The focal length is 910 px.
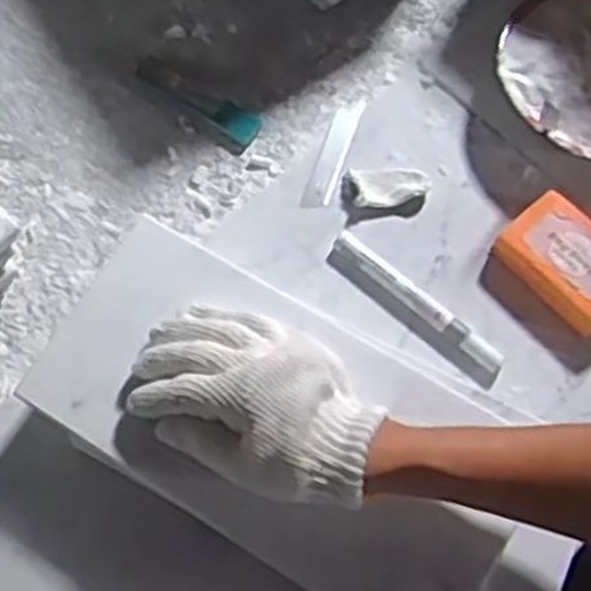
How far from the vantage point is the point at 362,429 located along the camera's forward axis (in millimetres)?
542

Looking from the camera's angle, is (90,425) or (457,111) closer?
(90,425)

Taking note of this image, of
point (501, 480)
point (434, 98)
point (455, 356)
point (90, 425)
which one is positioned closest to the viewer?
point (501, 480)

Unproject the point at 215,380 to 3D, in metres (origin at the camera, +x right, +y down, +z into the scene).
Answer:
(-0.047, 0.050, 0.537)

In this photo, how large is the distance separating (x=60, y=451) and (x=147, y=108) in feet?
0.96

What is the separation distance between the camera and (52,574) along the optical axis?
590 millimetres

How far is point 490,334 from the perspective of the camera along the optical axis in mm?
676

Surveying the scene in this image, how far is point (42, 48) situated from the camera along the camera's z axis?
0.75 meters

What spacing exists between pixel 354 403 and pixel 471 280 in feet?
0.57

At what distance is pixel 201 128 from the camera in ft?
2.41

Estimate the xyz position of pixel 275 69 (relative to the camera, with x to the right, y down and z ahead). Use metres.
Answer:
(-0.017, -0.191, 0.759)

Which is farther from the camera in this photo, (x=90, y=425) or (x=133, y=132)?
(x=133, y=132)

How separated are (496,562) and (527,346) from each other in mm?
169

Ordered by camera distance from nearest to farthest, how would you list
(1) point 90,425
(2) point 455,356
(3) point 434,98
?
(1) point 90,425, (2) point 455,356, (3) point 434,98

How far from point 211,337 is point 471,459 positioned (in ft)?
0.54

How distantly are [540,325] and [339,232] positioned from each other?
157mm

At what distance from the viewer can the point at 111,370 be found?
58.5 cm

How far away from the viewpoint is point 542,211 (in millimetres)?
689

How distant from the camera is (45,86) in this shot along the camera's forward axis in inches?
28.95

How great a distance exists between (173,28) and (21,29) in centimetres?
13.3

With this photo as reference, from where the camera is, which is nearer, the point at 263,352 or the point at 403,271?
the point at 263,352

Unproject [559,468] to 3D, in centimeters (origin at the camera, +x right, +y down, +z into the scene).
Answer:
(13.5, 8.9, 49.8)

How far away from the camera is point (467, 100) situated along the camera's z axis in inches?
29.74
